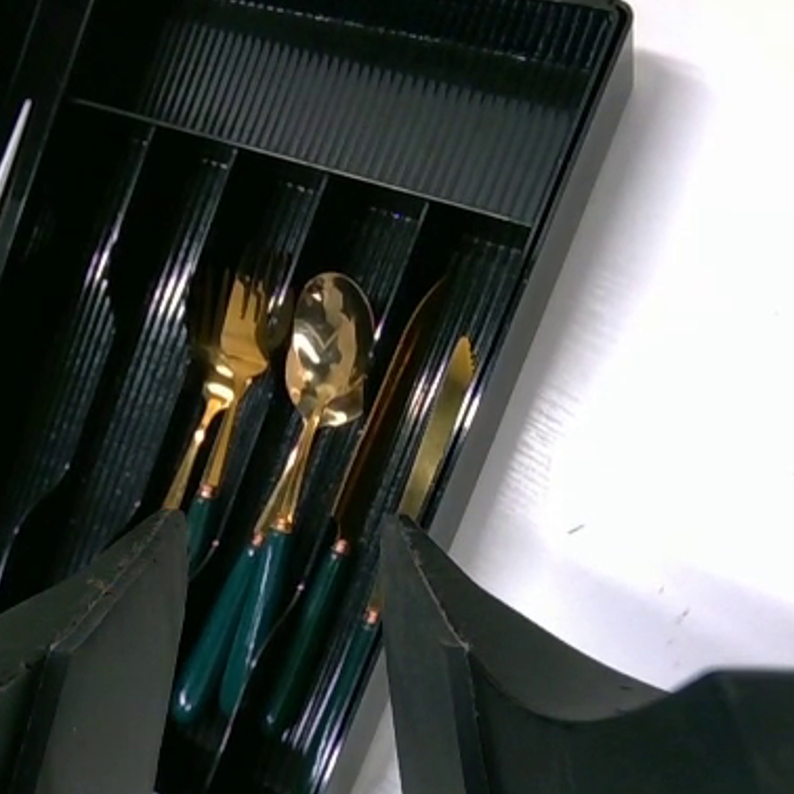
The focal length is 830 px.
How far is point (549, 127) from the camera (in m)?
0.313
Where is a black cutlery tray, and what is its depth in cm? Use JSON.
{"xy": [286, 106], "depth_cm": 35.6}
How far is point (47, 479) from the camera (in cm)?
38.8
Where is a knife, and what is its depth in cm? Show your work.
Pixel: (389, 414)
Opposite edges: (268, 732), (438, 285)
Apparent size = sqrt((438 - 268)^2 + (732 - 285)^2) = 478 px
Actual size: about 19.1 cm
Depth = focal length * actual size / apparent size = 830 * 19.1 / 478 = 33.2 cm
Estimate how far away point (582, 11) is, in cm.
27.0
